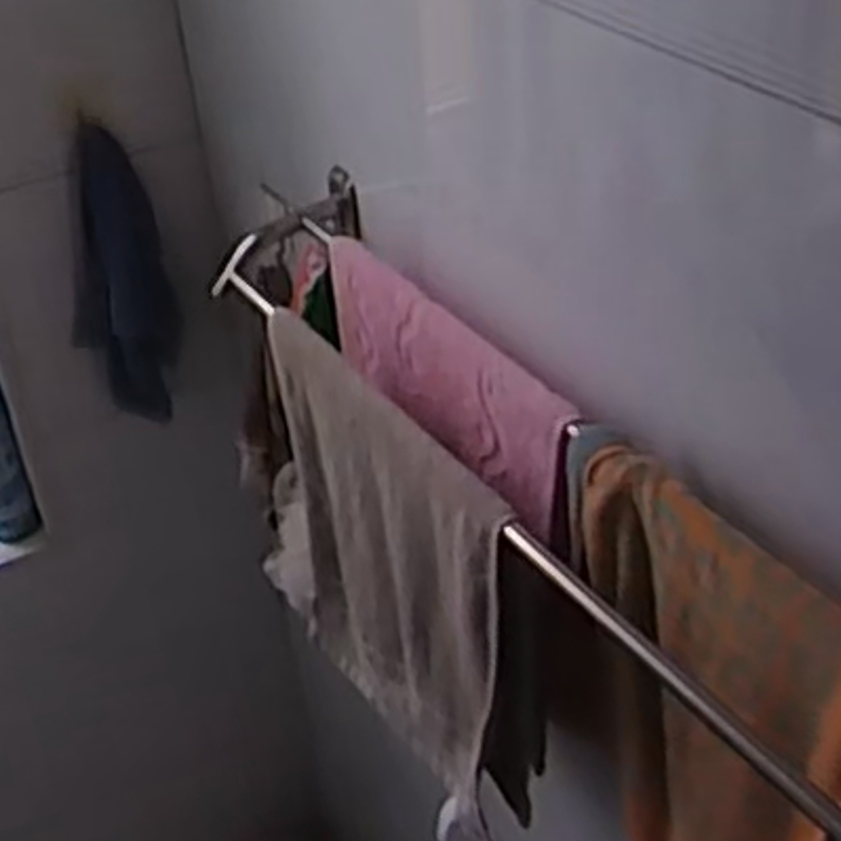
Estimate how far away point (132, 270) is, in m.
1.355
